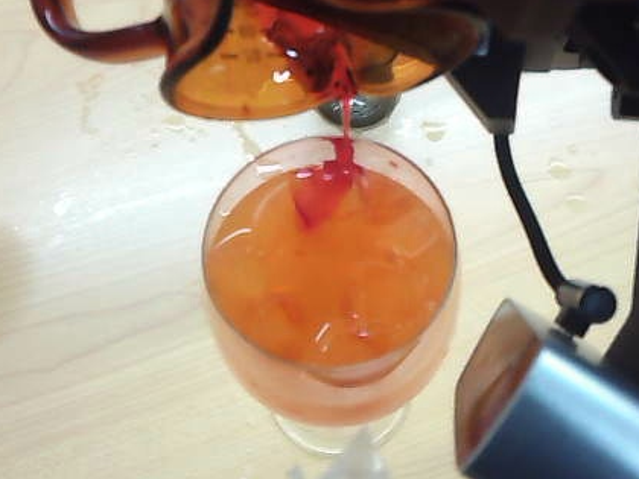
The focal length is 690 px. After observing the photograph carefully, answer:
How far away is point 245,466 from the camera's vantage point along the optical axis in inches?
13.56

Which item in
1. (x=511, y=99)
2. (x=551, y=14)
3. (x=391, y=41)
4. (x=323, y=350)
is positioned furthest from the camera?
(x=323, y=350)

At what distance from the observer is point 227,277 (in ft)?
0.61

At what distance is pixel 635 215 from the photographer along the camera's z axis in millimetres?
386

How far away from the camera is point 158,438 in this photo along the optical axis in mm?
352

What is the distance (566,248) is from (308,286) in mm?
240

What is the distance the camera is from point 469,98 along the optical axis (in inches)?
6.13

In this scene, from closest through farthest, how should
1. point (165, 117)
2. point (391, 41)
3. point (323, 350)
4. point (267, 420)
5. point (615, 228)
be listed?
point (391, 41) → point (323, 350) → point (267, 420) → point (615, 228) → point (165, 117)

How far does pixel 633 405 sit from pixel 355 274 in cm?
10.7

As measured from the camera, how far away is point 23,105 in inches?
16.90

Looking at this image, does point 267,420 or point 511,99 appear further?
point 267,420

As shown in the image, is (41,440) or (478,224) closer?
(41,440)

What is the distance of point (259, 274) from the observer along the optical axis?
18.7 centimetres

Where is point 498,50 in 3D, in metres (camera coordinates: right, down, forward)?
(0.039, -0.042, 0.150)

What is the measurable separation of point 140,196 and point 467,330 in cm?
19.9

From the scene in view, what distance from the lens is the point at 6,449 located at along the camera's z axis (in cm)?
35.4

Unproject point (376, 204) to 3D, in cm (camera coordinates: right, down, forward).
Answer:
(1.6, -1.0, 19.2)

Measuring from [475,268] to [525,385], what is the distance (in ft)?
0.97

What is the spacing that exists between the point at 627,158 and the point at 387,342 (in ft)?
0.93

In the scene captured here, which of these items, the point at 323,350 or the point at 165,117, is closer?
the point at 323,350

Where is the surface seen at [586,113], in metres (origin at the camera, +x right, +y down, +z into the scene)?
(0.163, -0.077, 0.412)

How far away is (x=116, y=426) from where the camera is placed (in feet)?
1.17
